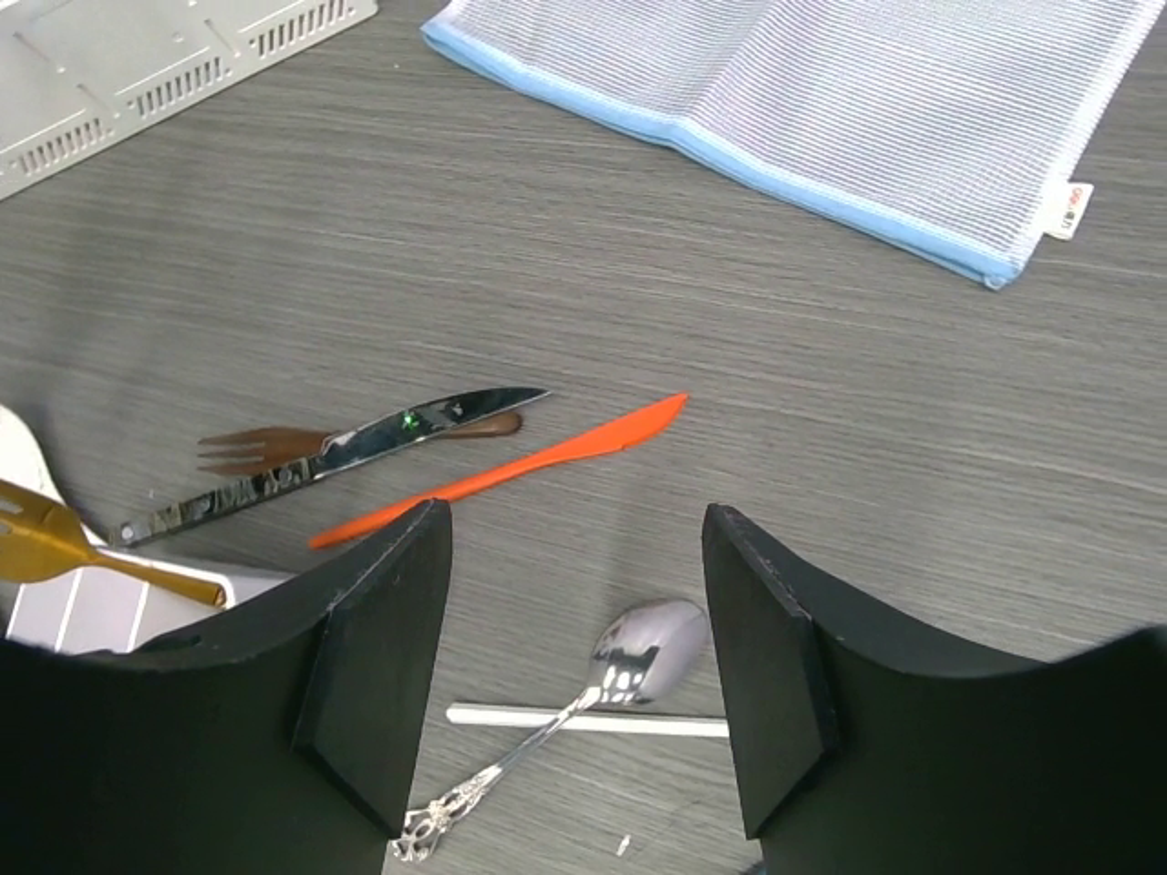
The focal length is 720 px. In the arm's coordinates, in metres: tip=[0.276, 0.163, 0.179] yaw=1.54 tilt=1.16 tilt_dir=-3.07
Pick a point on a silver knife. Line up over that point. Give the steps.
Silver knife: at (411, 427)
Going straight down, the gripper lands at: (663, 582)
Error right in the image ~ -0.113 m
Error up in the image ~ 0.071 m
Image right, in the arm's axes = (cos(yaw), sin(yaw)) = (cos(1.54), sin(1.54)) = (0.031, 1.000)
Image up, in the arm's axes = (-sin(yaw), cos(yaw)) = (-1.000, 0.031)
Move = error right * image right + error up * image up = -0.113 * (0.031, 1.000) + 0.071 * (-1.000, 0.031) = (-0.075, -0.111) m
New position = tip + move = (0.276, 0.163) + (-0.075, -0.111) = (0.201, 0.052) m
Length of the move = sqrt((-0.075)**2 + (-0.111)**2) = 0.134 m
Lined up to begin with (within 0.02 m)? 0.134 >= 0.02, so no
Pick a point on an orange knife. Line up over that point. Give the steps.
Orange knife: at (650, 420)
Going straight down, the gripper lands at: (663, 582)
Error right in the image ~ -0.004 m
Error up in the image ~ 0.071 m
Image right, in the arm's axes = (cos(yaw), sin(yaw)) = (cos(1.54), sin(1.54)) = (0.031, 1.000)
Image up, in the arm's axes = (-sin(yaw), cos(yaw)) = (-1.000, 0.031)
Move = error right * image right + error up * image up = -0.004 * (0.031, 1.000) + 0.071 * (-1.000, 0.031) = (-0.071, -0.002) m
New position = tip + move = (0.276, 0.163) + (-0.071, -0.002) = (0.205, 0.161) m
Length of the move = sqrt((-0.071)**2 + (-0.002)**2) = 0.071 m
Lined up to begin with (within 0.02 m)? 0.071 >= 0.02, so no
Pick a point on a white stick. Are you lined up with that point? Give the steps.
White stick: at (467, 715)
Going straight down, the gripper lands at: (663, 582)
Error right in the image ~ -0.082 m
Error up in the image ~ -0.055 m
Image right, in the arm's axes = (cos(yaw), sin(yaw)) = (cos(1.54), sin(1.54)) = (0.031, 1.000)
Image up, in the arm's axes = (-sin(yaw), cos(yaw)) = (-1.000, 0.031)
Move = error right * image right + error up * image up = -0.082 * (0.031, 1.000) + (-0.055) * (-1.000, 0.031) = (0.052, -0.084) m
New position = tip + move = (0.276, 0.163) + (0.052, -0.084) = (0.328, 0.079) m
Length of the move = sqrt(0.052**2 + (-0.084)**2) = 0.099 m
Lined up (within 0.02 m)? 0.099 >= 0.02, so no
